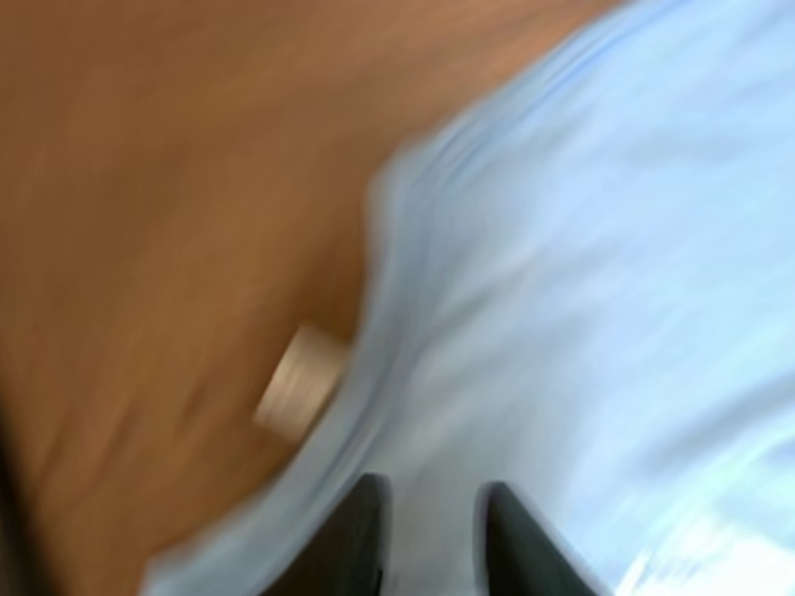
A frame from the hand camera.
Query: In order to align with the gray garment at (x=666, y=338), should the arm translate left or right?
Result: Right
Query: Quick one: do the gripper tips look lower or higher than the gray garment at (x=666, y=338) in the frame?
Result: Lower
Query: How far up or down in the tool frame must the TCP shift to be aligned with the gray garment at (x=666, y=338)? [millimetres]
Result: Down 29 mm
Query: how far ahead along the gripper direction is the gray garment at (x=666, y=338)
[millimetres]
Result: 109 mm
